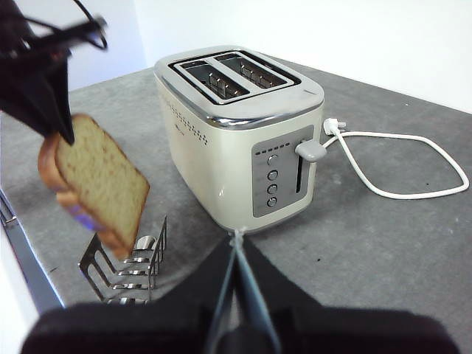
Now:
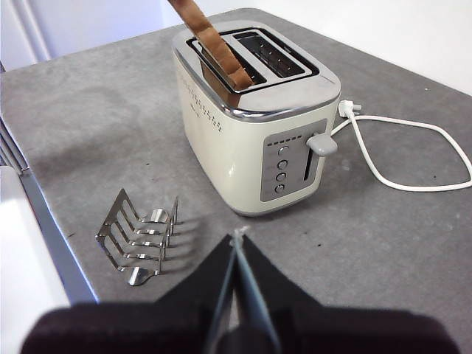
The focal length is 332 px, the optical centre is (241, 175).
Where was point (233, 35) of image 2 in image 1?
[214, 57]
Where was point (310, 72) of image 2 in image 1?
[292, 82]
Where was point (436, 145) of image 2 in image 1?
[424, 155]
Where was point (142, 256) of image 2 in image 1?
[130, 286]
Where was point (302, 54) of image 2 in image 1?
[282, 68]
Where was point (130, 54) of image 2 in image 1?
[115, 92]
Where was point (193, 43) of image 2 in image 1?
[175, 66]
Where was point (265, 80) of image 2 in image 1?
[248, 92]
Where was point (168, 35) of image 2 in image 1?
[152, 74]
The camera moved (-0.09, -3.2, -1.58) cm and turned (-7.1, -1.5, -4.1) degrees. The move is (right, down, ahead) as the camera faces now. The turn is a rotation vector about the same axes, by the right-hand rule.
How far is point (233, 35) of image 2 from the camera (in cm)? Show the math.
In image 1: (214, 57)
Lens distortion: small
With the camera's turn undone = (214, 57) rotated by (7.1, 1.5, 4.1) degrees = (232, 7)
Parallax in y = 7 − 35 = -28 px
Pixels from centre = 7 − 175 = -168 px
Depth = (focal length × move down − pixels from centre × move ahead) ÷ parallax = (332 × (-3.2) − (-168) × (-1.58)) ÷ (-28) = (-1062.4 − 265.44) ÷ (-28) = -1327.84 ÷ (-28) = 47.4 cm
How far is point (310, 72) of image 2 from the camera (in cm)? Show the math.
In image 1: (292, 82)
Lens distortion: small
With the camera's turn undone = (292, 82) rotated by (7.1, 1.5, 4.1) degrees = (312, 40)
Parallax in y = 40 − 72 = -32 px
Pixels from centre = 40 − 175 = -135 px
Depth = (focal length × move down − pixels from centre × move ahead) ÷ parallax = (332 × (-3.2) − (-135) × (-1.58)) ÷ (-32) = (-1062.4 − 213.3) ÷ (-32) = -1275.7 ÷ (-32) = 39.9 cm
